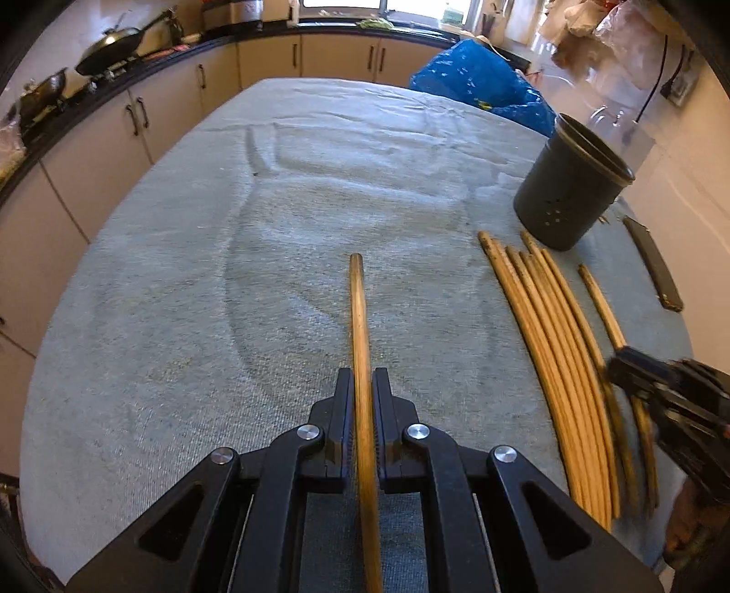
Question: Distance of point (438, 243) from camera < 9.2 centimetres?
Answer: No.

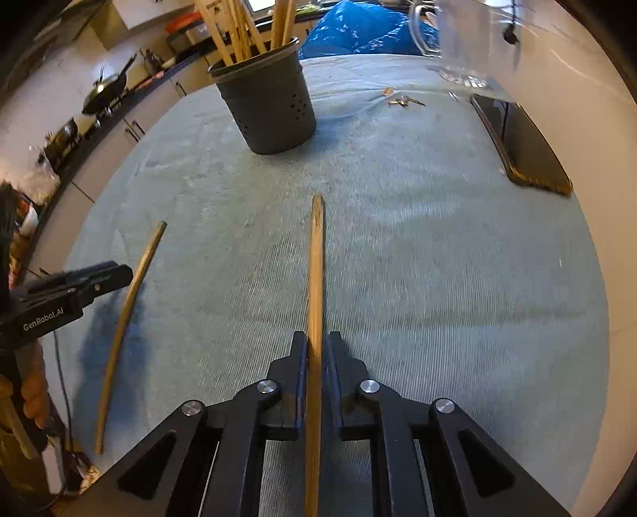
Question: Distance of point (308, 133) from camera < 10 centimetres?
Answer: No.

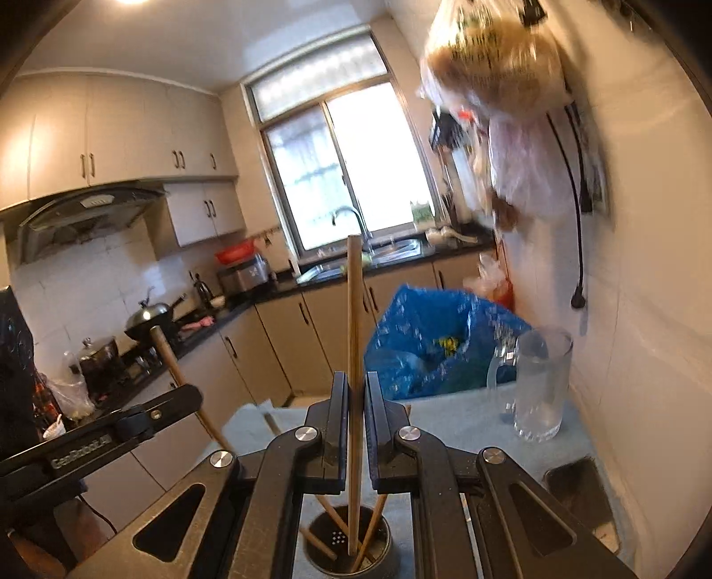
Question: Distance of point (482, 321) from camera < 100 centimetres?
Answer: Yes.

